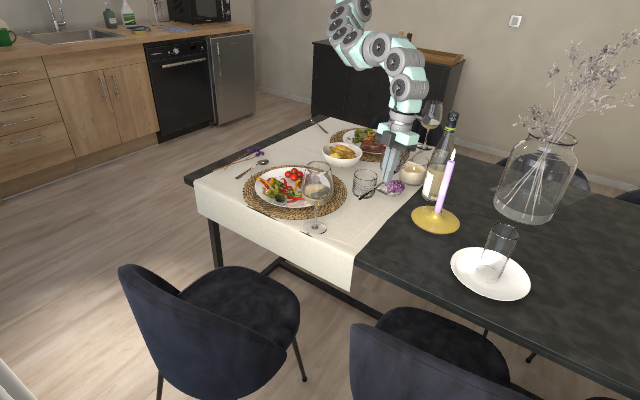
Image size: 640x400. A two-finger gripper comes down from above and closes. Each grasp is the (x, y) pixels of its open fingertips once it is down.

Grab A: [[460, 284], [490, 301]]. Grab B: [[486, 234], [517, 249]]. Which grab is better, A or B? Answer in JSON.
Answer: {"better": "B", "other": "too_narrow"}

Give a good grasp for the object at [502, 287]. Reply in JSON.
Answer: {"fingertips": [[484, 234], [519, 248]]}

